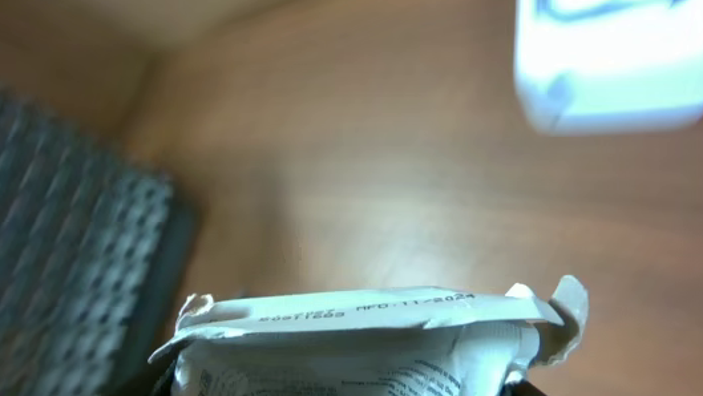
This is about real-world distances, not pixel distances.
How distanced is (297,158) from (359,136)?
0.255ft

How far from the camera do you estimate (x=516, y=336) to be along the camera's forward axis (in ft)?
0.24

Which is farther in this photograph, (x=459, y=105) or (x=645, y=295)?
(x=459, y=105)

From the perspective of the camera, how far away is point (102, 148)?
425 millimetres

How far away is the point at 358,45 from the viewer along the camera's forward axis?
0.44m

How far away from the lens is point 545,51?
24.4 centimetres

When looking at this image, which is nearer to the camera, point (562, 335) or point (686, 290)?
point (562, 335)

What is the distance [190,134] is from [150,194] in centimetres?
16.3

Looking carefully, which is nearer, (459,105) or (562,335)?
(562,335)

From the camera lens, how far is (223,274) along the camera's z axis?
0.45 m

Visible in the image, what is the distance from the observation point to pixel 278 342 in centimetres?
7.3

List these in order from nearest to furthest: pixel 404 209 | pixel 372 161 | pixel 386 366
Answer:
pixel 386 366 → pixel 404 209 → pixel 372 161

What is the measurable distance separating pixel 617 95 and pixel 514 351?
0.761ft

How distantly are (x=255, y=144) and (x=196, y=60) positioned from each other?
11.12 inches

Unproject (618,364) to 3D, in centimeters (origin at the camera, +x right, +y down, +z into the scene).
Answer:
(13.5, 8.4, 22.1)

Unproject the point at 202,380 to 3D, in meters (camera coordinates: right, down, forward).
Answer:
(-0.026, 0.032, 0.073)

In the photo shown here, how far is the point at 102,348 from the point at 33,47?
54.2 cm

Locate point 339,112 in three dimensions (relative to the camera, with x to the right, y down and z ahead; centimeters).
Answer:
(-1.2, -8.3, 42.1)

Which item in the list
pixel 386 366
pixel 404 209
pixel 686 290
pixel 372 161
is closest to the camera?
pixel 386 366

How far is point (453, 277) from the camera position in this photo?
0.955 feet

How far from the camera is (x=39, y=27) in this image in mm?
675

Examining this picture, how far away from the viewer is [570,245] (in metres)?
0.26

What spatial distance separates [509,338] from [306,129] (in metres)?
0.39
